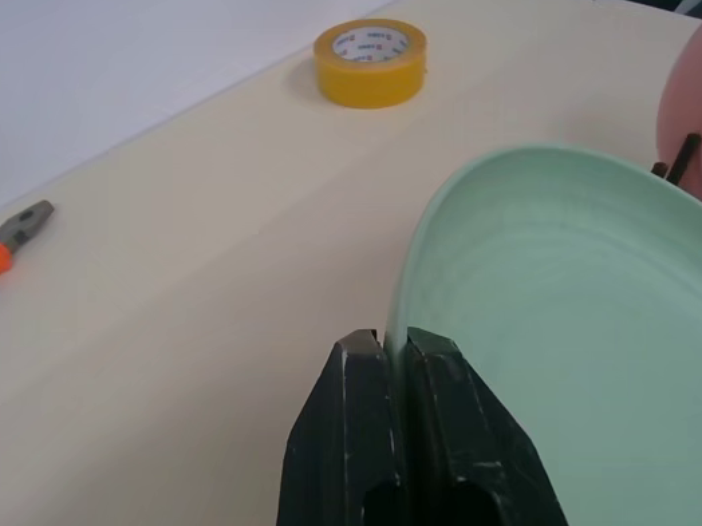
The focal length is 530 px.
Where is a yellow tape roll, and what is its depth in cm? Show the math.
Position in the image: (369, 60)
Endpoints: (315, 63), (425, 63)
Span in the image = 425 - 315 = 110 px
True span ≈ 9.8 cm
Depth = focal length × true span / span in the image = 530 × 9.8 / 110 = 47.2 cm
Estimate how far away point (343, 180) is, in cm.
40.9
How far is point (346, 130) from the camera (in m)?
0.452
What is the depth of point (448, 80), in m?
0.494
